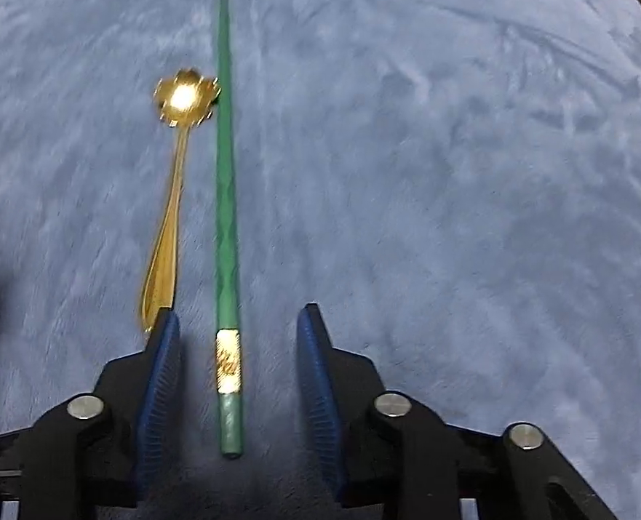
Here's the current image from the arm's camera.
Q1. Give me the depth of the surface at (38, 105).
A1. approx. 18.6 centimeters

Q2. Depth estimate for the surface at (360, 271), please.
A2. approx. 15.9 centimeters

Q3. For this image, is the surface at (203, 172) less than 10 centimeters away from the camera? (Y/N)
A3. N

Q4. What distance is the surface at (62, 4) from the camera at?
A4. approx. 22.9 centimeters

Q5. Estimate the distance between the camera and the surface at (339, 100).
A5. approx. 19.7 centimeters

